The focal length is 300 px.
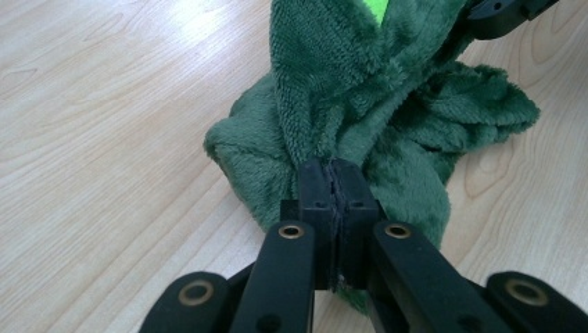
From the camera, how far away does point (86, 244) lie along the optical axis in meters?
0.15

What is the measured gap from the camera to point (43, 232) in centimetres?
15.5

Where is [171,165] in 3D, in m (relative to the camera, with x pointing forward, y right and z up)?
(0.173, -0.071, 0.001)

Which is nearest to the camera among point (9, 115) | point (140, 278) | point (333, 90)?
point (333, 90)

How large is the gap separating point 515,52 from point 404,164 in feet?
0.52

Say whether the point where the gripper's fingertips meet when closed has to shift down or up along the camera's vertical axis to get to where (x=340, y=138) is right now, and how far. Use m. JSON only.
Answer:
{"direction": "up", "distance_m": 0.019}

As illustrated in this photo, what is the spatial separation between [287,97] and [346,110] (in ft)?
0.08

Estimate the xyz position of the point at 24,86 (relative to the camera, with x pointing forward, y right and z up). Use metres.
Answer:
(0.202, -0.182, 0.054)

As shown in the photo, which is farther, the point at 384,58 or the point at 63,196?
the point at 63,196

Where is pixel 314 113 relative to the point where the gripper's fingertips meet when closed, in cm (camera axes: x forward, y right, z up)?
(0.3, -0.2, 2.8)

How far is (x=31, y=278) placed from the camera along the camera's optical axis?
0.14 meters

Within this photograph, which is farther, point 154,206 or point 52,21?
point 52,21

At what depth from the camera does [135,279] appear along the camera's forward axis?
0.14 m

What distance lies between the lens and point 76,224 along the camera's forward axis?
0.16 m

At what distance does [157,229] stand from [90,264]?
1.36 inches

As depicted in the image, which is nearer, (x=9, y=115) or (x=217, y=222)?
(x=217, y=222)

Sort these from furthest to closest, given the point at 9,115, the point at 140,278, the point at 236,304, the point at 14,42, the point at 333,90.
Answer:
the point at 14,42 > the point at 9,115 > the point at 140,278 > the point at 333,90 > the point at 236,304

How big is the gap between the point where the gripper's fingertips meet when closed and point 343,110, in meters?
0.03

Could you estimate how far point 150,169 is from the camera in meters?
0.17

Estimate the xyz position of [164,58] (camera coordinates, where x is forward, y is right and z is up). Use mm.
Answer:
(212, -92, 76)

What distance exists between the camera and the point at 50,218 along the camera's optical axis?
159mm

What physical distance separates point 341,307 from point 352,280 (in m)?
0.07

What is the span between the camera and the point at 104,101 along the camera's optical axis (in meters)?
0.19

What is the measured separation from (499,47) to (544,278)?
0.16 meters

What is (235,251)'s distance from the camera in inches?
5.93

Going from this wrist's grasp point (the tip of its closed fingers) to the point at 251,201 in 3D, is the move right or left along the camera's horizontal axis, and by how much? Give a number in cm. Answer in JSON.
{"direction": "left", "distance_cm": 2.6}

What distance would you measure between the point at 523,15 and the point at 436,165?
0.07m
